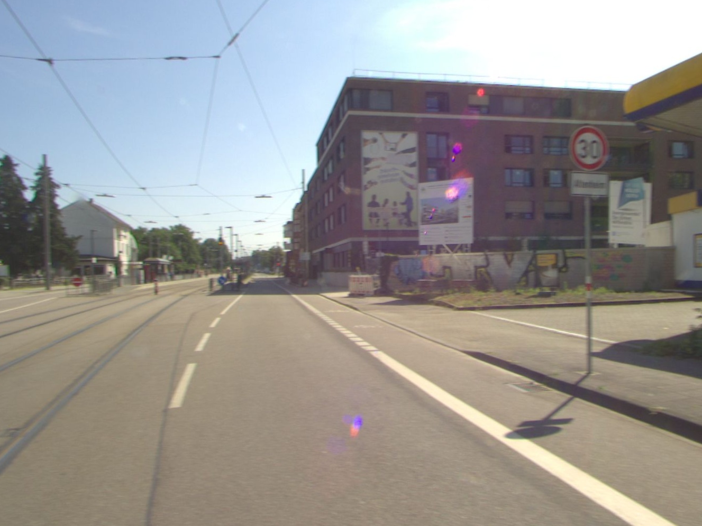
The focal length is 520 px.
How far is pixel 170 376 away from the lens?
8.03 meters

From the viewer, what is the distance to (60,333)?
46.6 feet

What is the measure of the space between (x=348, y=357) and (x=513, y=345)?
3.43 m

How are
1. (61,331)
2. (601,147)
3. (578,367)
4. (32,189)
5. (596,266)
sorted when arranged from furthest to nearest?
(32,189) → (596,266) → (61,331) → (578,367) → (601,147)

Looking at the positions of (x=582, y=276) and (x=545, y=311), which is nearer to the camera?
(x=545, y=311)

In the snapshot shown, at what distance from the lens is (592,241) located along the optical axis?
47.4m

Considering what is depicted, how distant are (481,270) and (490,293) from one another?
11.3 ft

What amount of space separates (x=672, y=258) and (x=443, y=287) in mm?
10371

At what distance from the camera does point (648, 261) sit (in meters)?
20.0

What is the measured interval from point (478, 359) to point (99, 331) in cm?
1045

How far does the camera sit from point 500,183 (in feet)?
152

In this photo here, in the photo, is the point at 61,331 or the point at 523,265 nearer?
the point at 61,331

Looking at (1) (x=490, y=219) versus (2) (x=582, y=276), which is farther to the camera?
(1) (x=490, y=219)

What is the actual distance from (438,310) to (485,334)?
6.35 m

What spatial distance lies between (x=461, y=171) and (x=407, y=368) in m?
40.0

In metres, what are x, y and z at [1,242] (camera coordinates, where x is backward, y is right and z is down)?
(-72.70, -45.26, -2.45)

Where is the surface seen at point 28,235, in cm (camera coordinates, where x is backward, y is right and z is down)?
(-7312, -4222, -343)

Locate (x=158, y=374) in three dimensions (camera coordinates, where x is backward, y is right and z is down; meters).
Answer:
(-8.19, -2.89, 1.63)

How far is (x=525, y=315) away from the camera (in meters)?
15.6

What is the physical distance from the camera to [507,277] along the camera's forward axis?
24107mm

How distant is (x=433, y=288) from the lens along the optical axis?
25.2 meters

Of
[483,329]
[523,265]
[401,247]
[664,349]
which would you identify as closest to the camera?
[664,349]

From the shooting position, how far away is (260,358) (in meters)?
9.55
